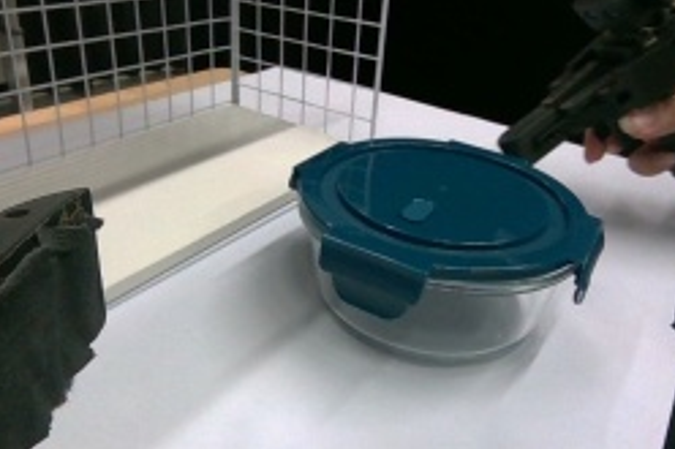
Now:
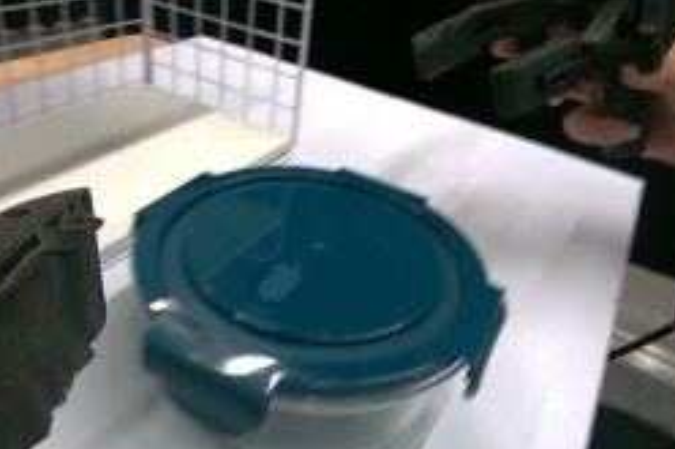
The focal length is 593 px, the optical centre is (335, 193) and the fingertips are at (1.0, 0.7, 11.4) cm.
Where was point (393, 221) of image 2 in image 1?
[503, 174]
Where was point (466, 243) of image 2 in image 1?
[567, 189]
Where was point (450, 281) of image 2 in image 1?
[555, 213]
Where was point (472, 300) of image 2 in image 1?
[575, 225]
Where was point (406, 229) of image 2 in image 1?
[515, 180]
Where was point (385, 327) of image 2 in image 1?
[505, 239]
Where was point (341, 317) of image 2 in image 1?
[469, 231]
